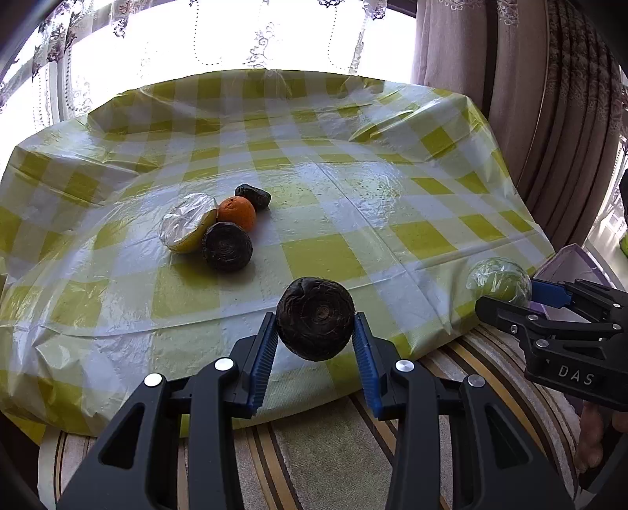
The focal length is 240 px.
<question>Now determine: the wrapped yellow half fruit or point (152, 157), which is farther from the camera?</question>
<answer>point (152, 157)</answer>
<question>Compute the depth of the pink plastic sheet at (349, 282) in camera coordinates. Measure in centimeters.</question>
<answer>This image doesn't seem to have a pink plastic sheet in it.</answer>
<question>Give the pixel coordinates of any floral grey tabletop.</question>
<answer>I can't find the floral grey tabletop in this picture.</answer>
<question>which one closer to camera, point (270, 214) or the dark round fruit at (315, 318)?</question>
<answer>the dark round fruit at (315, 318)</answer>
